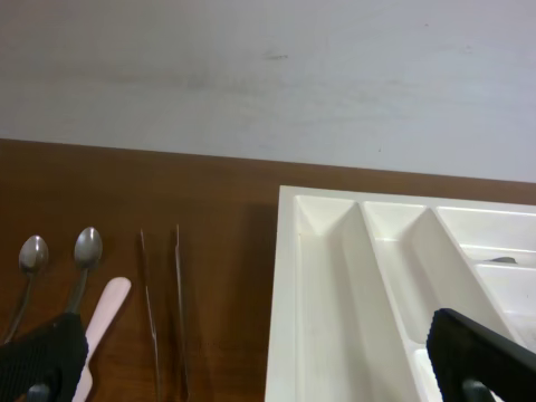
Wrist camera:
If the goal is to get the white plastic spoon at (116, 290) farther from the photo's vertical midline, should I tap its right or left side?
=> right
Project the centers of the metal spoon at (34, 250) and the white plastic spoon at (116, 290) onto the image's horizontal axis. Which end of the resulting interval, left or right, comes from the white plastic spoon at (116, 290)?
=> right
